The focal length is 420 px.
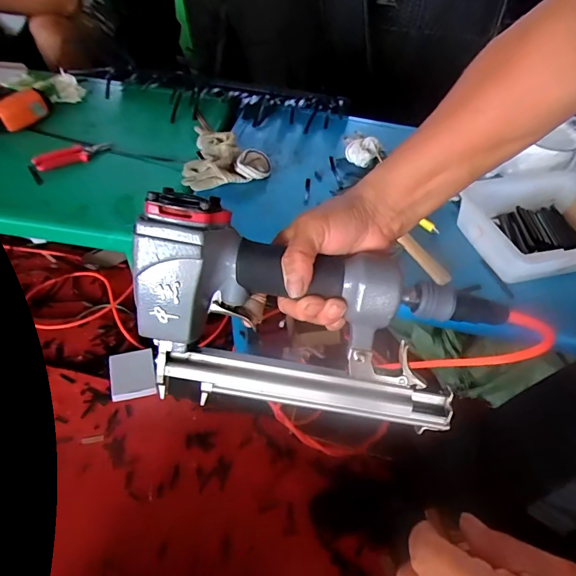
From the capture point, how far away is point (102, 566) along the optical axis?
0.831 meters

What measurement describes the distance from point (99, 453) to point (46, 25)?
1236mm

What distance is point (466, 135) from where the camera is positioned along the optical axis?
298mm

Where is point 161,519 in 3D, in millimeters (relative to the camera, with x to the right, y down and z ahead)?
(-267, 487, 879)

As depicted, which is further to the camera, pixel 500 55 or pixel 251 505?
pixel 251 505

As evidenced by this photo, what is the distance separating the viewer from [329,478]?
89.3cm

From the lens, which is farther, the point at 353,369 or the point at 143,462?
the point at 143,462

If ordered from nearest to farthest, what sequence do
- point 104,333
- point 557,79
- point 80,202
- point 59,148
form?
1. point 557,79
2. point 80,202
3. point 59,148
4. point 104,333

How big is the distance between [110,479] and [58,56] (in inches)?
51.75

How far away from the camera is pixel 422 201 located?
12.54 inches

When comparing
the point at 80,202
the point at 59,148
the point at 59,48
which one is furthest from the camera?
the point at 59,48

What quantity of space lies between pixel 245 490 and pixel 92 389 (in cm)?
45.6

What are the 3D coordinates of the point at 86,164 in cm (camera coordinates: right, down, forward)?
(-40.8, -25.0, 84.6)

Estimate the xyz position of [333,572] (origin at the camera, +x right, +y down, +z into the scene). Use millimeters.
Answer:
(88, 552, 809)

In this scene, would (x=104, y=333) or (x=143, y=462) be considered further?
(x=104, y=333)

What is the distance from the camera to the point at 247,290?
316 millimetres

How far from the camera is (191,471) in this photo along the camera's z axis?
926 mm

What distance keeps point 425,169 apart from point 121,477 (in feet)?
3.038

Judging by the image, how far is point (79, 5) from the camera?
1.167m

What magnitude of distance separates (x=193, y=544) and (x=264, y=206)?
700 millimetres

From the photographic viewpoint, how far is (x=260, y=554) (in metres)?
0.820

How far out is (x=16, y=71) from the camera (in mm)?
1019

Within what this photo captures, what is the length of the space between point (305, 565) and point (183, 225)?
2.613 feet
